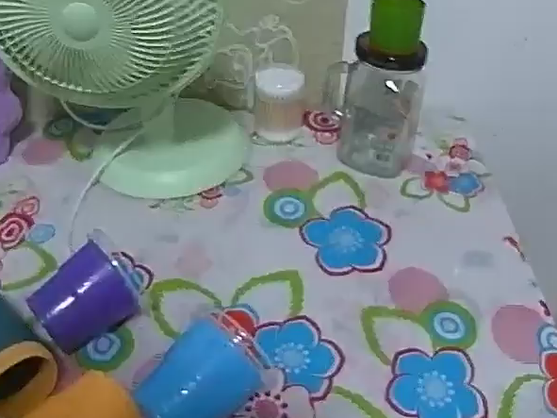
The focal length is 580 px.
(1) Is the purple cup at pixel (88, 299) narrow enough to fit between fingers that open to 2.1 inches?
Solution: no
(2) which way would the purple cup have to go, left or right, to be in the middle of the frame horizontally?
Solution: right
